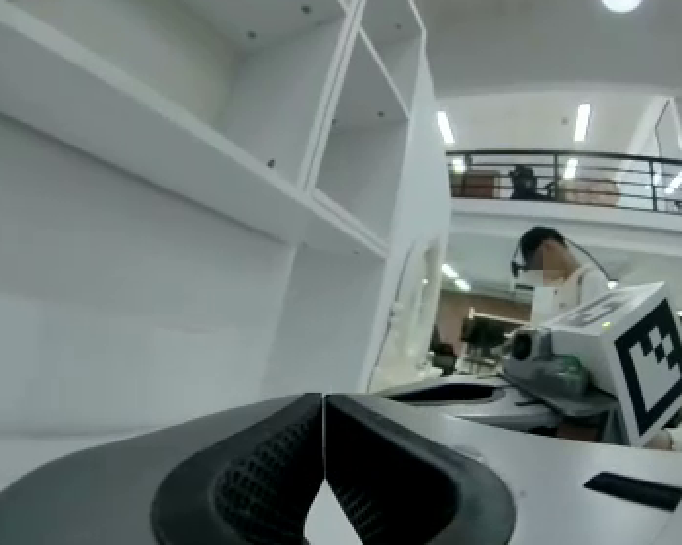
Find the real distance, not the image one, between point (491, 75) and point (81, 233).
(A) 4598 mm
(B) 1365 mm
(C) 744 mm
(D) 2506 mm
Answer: A
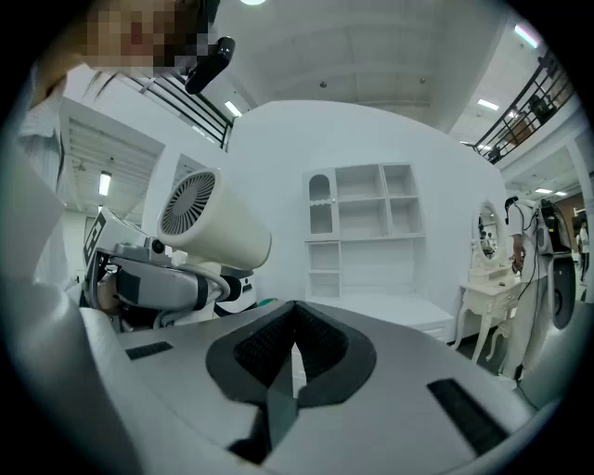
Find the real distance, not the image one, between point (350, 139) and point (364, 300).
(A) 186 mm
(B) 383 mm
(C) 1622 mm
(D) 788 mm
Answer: C
